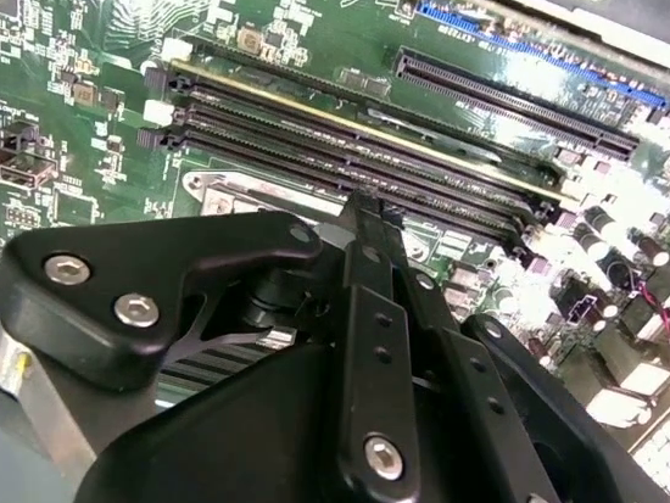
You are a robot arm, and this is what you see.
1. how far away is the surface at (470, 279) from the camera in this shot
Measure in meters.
Approximately 0.201 meters.
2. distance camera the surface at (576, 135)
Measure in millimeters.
About 166 millimeters.
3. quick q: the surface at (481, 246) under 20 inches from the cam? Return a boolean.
True
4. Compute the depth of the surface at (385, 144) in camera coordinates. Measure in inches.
It's roughly 6.9 inches from the lens.
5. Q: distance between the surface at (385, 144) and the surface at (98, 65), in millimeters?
Straight line: 105 millimeters.
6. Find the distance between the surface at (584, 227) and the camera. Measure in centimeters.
The camera is 19.4 centimeters from the surface at (584, 227).
